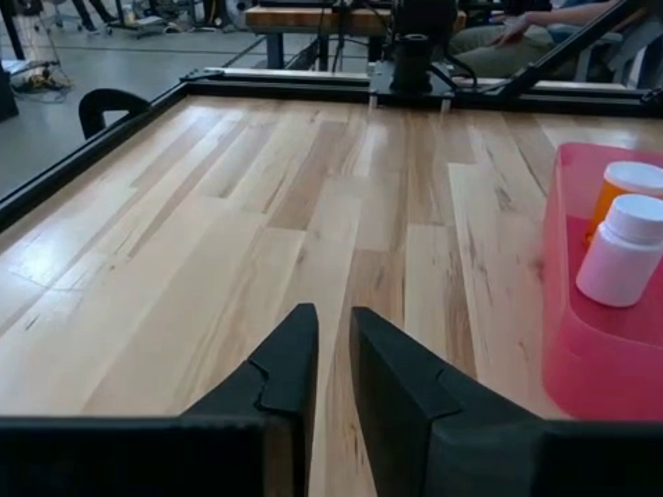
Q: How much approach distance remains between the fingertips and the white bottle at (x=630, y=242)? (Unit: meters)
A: 0.177 m
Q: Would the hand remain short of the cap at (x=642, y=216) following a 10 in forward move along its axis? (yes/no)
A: No
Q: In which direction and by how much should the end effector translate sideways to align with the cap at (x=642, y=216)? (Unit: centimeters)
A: Right: 20.6 cm
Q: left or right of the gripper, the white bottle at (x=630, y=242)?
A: Right
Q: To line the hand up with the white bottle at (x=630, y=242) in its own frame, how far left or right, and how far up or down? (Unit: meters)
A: Right: 0.206 m, down: 0.036 m
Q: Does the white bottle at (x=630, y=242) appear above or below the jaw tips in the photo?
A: Above
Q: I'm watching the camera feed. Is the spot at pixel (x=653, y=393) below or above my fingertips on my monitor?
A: Below
